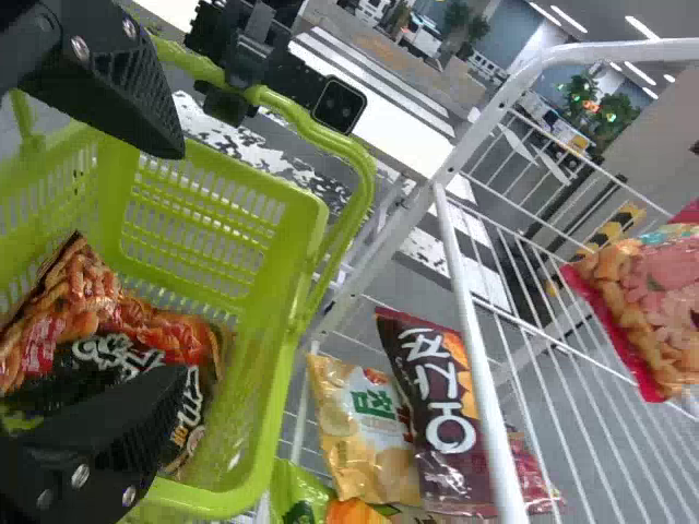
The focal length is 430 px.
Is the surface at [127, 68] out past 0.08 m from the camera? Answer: Yes
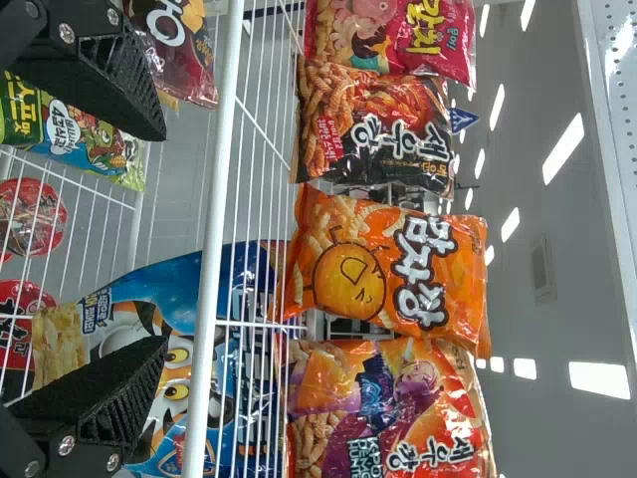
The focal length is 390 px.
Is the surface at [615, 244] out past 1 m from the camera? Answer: No
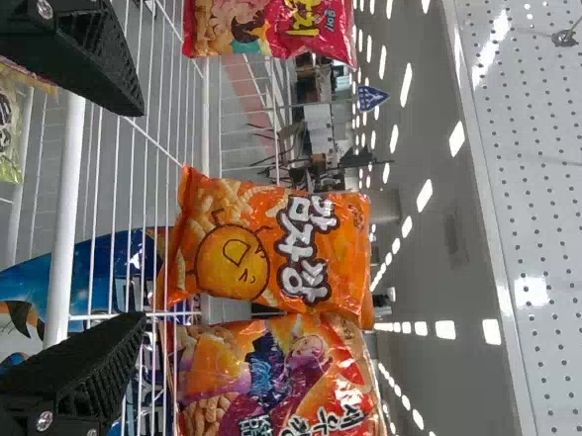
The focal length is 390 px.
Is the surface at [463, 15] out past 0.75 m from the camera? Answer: No
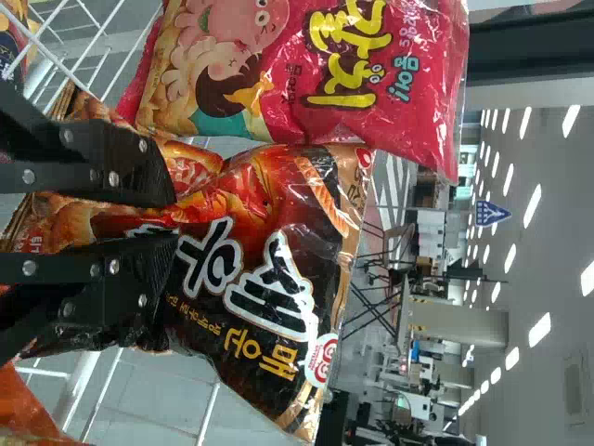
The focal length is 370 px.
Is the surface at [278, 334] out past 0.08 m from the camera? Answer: Yes
